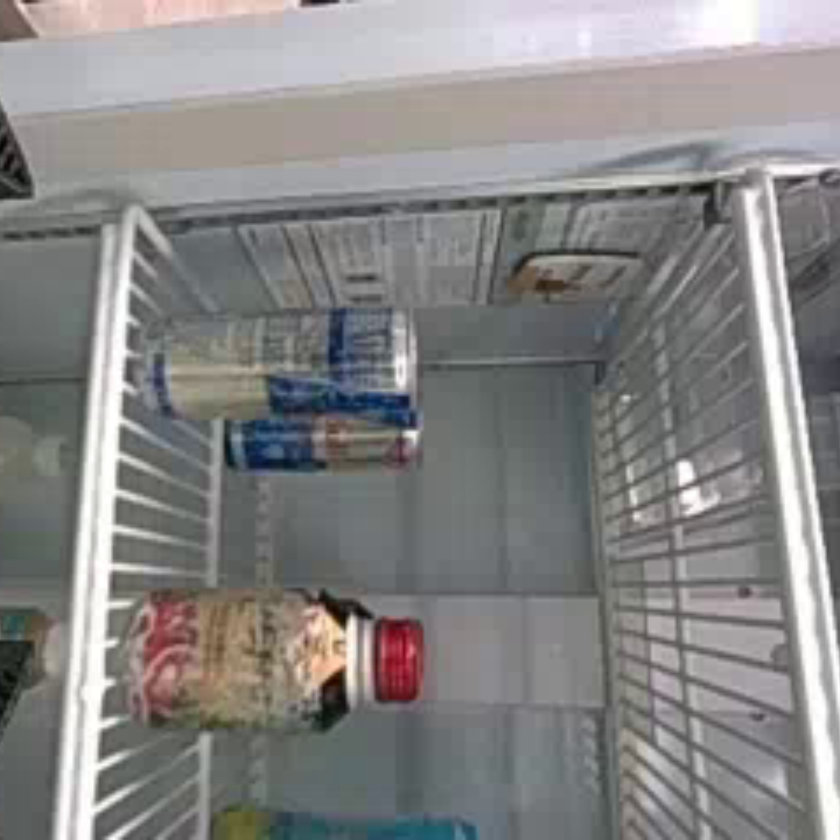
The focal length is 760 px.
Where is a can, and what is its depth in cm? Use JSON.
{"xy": [288, 362], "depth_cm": 35.3}
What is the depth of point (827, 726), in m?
0.27
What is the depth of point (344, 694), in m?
0.33
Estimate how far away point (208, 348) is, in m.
0.36
